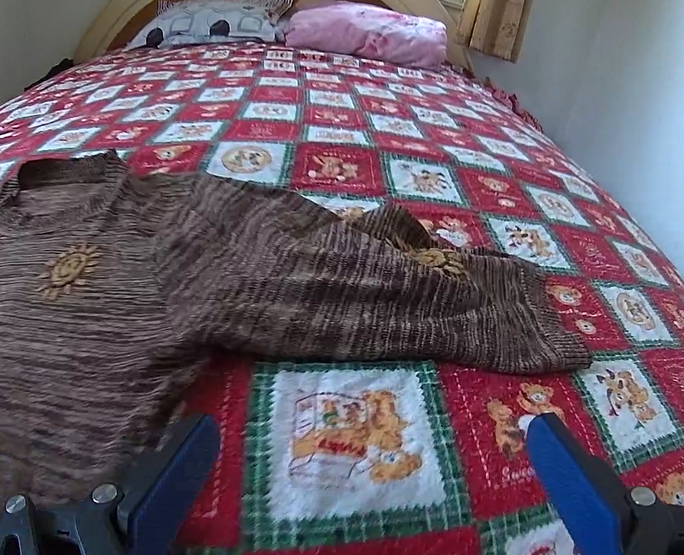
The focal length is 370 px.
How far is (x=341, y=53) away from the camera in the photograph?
1080 millimetres

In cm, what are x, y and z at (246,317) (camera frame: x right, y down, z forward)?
(-4.7, 1.9, 17.7)

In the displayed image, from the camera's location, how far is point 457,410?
0.167 meters

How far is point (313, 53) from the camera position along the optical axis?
0.986m

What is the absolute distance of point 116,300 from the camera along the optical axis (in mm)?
187

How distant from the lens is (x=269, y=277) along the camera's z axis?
19.8 cm

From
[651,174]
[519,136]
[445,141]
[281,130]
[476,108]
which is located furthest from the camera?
[651,174]

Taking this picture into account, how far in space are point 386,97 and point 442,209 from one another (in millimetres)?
409

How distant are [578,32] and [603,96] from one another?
404 millimetres

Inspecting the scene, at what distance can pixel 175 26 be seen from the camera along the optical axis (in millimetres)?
1047

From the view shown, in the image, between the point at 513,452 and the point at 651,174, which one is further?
the point at 651,174

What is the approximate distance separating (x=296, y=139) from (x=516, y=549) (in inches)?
16.52

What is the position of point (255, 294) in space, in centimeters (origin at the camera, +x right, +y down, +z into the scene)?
(-4.5, 0.8, 19.0)

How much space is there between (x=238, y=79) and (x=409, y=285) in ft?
2.116

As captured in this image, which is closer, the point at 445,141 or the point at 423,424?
the point at 423,424

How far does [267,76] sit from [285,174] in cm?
46.9

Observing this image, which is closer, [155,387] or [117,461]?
[117,461]

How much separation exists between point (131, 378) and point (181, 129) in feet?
1.231

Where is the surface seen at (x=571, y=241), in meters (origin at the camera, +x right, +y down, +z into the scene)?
(0.250, -0.044, 0.350)

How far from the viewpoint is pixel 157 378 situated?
0.490ft

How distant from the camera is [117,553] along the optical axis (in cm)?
4.5

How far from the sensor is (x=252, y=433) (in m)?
0.145

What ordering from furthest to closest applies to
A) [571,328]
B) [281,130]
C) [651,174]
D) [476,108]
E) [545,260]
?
1. [651,174]
2. [476,108]
3. [281,130]
4. [545,260]
5. [571,328]
